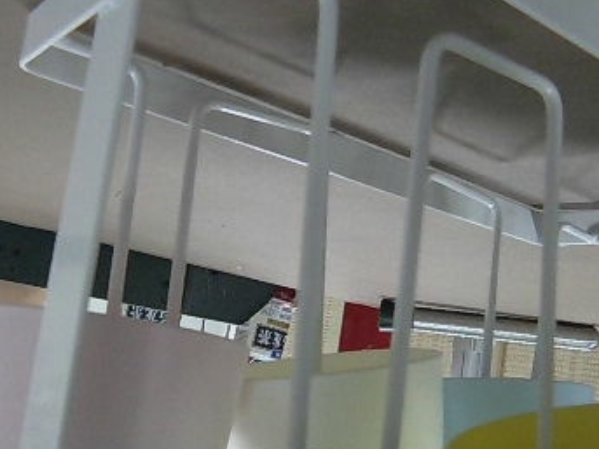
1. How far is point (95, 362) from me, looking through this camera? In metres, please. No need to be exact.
0.17 m
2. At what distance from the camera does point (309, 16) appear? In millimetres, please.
192 mm
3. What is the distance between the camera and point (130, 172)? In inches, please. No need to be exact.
8 in
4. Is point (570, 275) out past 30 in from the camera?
No
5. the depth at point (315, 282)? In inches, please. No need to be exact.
6 in
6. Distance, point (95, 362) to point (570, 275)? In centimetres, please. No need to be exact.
38 cm
